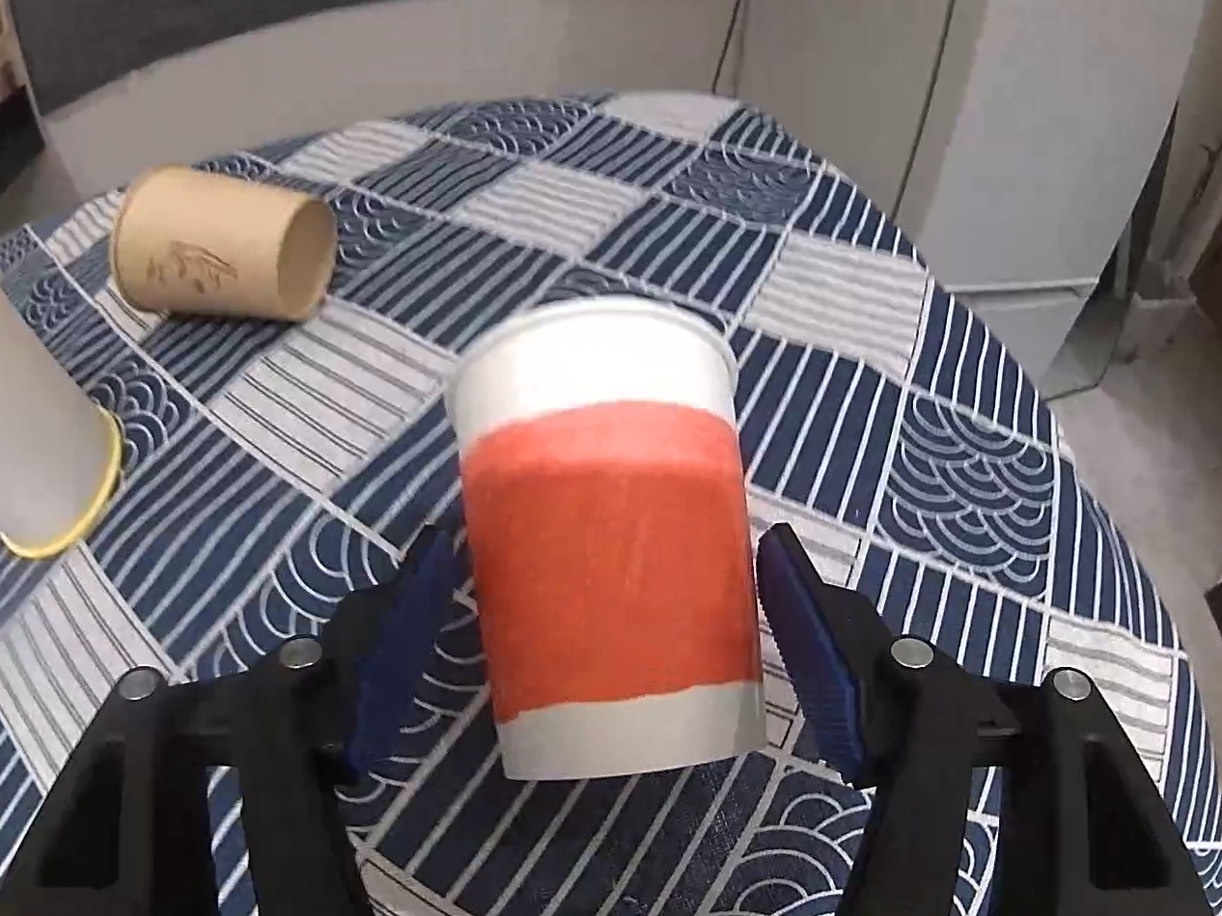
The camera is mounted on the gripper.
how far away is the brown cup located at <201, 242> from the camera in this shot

0.188 m

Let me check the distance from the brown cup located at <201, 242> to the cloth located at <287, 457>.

0.093 m

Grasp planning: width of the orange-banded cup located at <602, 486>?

0.055 m

